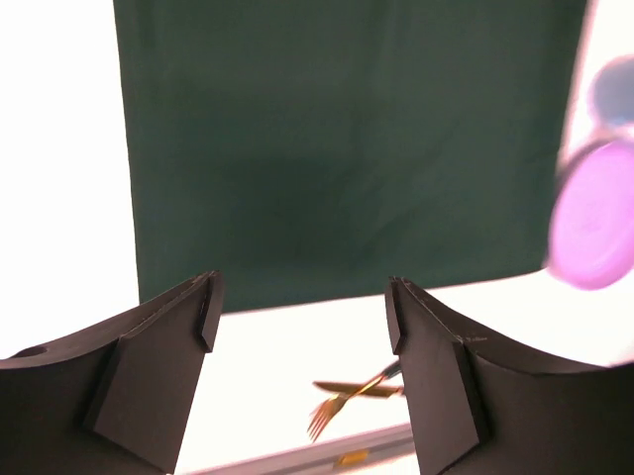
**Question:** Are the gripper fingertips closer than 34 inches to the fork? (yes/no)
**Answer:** yes

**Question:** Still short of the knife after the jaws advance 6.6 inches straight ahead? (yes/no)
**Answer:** no

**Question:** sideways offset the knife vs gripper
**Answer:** It comes to 3.2 inches to the right.

